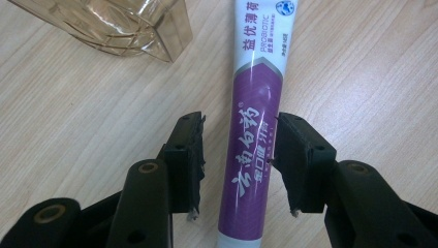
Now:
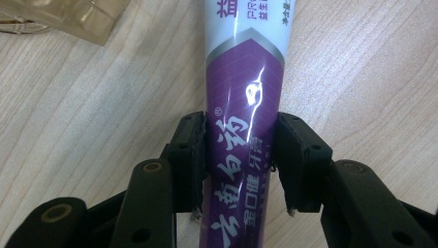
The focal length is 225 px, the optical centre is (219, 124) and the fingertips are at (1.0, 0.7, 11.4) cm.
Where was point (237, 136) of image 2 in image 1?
[252, 120]
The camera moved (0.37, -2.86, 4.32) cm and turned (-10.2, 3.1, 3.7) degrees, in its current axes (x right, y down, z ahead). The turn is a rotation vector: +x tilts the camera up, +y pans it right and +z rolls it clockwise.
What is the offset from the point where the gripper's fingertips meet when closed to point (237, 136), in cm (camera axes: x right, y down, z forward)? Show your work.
Same point in image 1: (252, 120)
Lens distortion: small
Corrected for the turn = (252, 120) rotated by (10.2, -3.1, -3.7) degrees = (239, 78)
Shift in y = 78 - 136 = -58 px
Pixels from centre = 78 - 124 = -46 px
Depth = (focal length · move down - pixels from centre · move ahead) / shift = (225 · (-2.86) - (-46) · 4.32) / (-58) = (-643.5 - (-198.72)) / (-58) = -444.78 / (-58) = 7.7 cm
Right of the camera = (x - centre x) · depth / focal length = (237 - 219) · 7.7 / 225 = 0.6 cm
Down from the camera = (y - centre y) · depth / focal length = (136 - 124) · 7.7 / 225 = 0.4 cm
From the fingertips = (right, down, depth) - fingertips = (0.6, 0.4, 7.7) - (1.0, 0.7, 11.4) = (-0.4, -0.3, -3.7) cm
Would closing now pinch that exact spot? maybe
